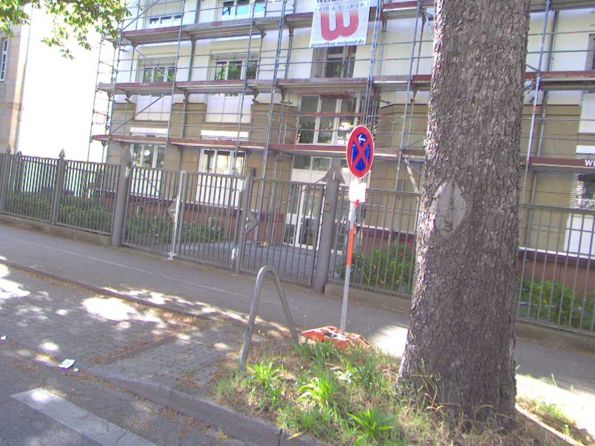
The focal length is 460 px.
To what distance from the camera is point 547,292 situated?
24.6 feet

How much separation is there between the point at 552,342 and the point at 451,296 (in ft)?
15.0

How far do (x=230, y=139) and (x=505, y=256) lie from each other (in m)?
14.4

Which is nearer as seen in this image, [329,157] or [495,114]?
[495,114]

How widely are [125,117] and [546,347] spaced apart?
17237 mm

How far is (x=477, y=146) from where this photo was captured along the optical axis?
3265 mm

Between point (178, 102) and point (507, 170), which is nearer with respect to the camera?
point (507, 170)

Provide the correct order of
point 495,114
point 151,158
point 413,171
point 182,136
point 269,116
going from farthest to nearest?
point 151,158
point 182,136
point 269,116
point 413,171
point 495,114

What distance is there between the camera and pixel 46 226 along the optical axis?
11.9 meters

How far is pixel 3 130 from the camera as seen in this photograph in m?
22.8

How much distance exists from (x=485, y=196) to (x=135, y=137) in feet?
59.0

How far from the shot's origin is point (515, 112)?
10.8 ft

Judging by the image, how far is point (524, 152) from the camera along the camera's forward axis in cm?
340

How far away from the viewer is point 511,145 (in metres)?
3.28

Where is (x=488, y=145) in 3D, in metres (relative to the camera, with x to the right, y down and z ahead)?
(1.31, -0.52, 3.24)

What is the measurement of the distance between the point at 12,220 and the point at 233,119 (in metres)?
8.02

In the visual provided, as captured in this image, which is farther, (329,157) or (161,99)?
(161,99)

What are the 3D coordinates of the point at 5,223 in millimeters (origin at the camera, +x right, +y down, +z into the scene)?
(-8445, 17, 12695)

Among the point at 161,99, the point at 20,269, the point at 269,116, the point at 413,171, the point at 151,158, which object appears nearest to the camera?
the point at 20,269

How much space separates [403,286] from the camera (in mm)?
9631

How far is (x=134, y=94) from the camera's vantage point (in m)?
18.3

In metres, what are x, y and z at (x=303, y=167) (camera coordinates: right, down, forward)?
(0.22, -1.99, 16.93)

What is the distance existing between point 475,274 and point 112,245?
948 cm
